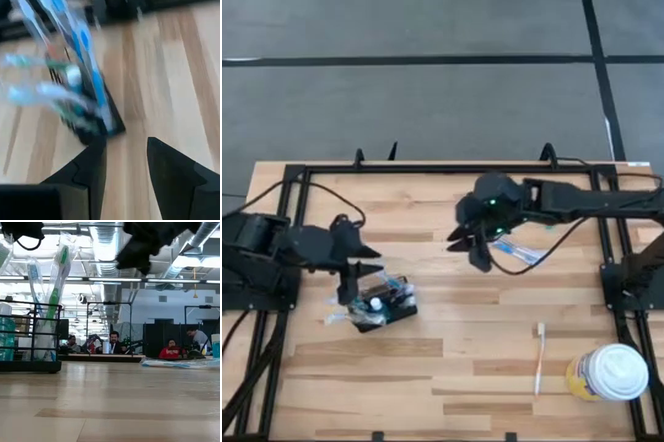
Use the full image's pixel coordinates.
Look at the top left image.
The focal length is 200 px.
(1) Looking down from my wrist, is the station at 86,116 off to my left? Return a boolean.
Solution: True
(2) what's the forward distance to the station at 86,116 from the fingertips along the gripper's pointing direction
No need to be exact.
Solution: Around 7 inches
